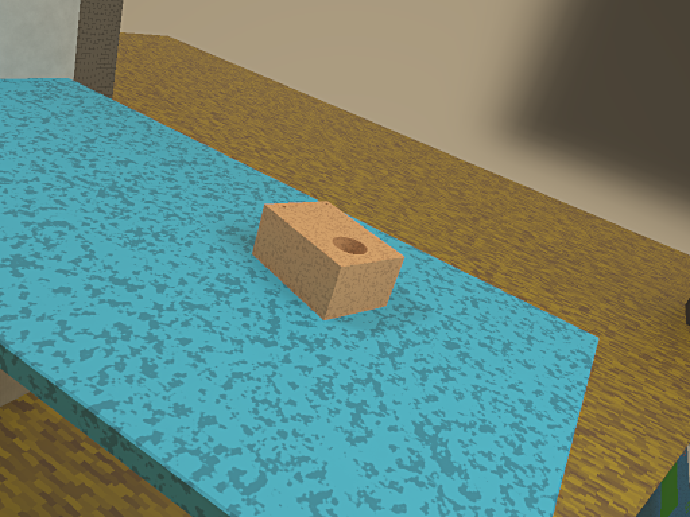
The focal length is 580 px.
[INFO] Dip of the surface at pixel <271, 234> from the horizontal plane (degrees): 90
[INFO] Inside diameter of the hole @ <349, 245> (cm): 4.3
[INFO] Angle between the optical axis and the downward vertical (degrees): 65
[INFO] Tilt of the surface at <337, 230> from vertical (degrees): 88
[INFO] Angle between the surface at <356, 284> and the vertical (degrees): 0
